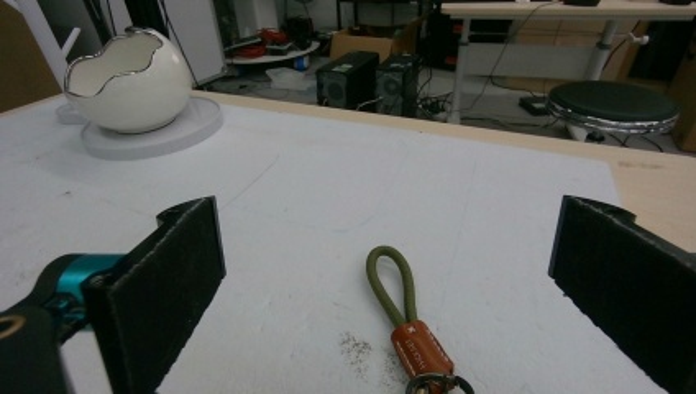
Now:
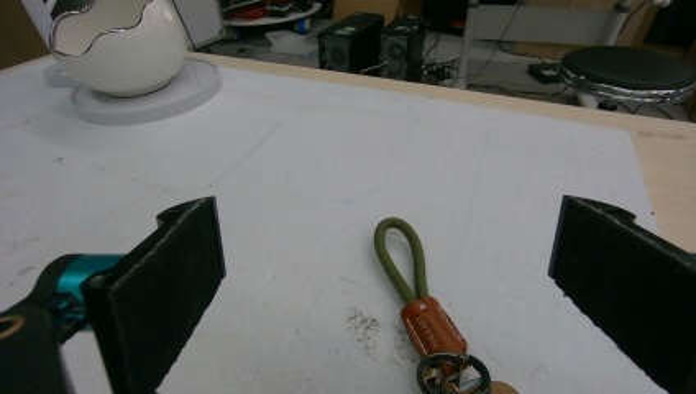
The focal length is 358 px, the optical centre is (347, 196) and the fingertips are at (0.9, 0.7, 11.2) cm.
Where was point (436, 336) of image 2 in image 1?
[424, 357]
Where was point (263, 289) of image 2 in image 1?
[260, 315]
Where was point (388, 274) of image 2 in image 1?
[379, 300]
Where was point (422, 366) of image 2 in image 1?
[411, 387]
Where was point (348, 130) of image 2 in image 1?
[343, 163]
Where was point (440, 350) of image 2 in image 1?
[427, 370]
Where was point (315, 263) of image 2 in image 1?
[310, 290]
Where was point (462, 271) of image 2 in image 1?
[450, 296]
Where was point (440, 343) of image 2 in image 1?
[428, 365]
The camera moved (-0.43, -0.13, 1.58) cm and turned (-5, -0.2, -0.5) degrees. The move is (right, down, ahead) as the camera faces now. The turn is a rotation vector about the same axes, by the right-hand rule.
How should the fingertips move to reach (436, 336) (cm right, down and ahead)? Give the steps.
Same point in image 1: (424, 357)
Lens distortion: small
With the camera's turn undone = (424, 357) rotated by (5, 0.2, 0.5) degrees = (421, 322)
Shift in x = 421 - 436 = -15 px
Pixels from centre = 421 - 347 = 74 px
Depth = (focal length * move right - pixels from centre * move ahead) / shift = (358 * (-0.43) - 74 * 1.58) / (-15) = (-153.94 - 116.92) / (-15) = -270.86 / (-15) = 18.1 cm
Right of the camera = (x - centre x) * depth / focal length = (436 - 347) * 18.1 / 358 = 4.5 cm
Down from the camera = (y - centre y) * depth / focal length = (336 - 196) * 18.1 / 358 = 7.1 cm
Offset = (right, down, depth) - fingertips = (4.5, 7.1, 18.1) - (0.9, 0.7, 11.2) = (3.6, 6.4, 6.9) cm
Between the fingers? no
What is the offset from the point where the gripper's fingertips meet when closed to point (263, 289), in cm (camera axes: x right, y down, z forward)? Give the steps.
Same point in image 1: (260, 315)
Lens distortion: small
With the camera's turn undone = (260, 315) rotated by (5, 0.2, 0.5) degrees = (263, 280)
Shift in y = 280 - 289 = -9 px, too small to triangulate
Depth: about 22.0 cm
Right of the camera = (x - centre x) * depth / focal length = (263 - 347) * 22.0 / 358 = -5.2 cm
Down from the camera = (y - centre y) * depth / focal length = (289 - 196) * 22.0 / 358 = 5.7 cm
Offset = (right, down, depth) - fingertips = (-5.2, 5.7, 22.0) - (0.9, 0.7, 11.2) = (-6.1, 5.0, 10.8) cm
Between the fingers? no
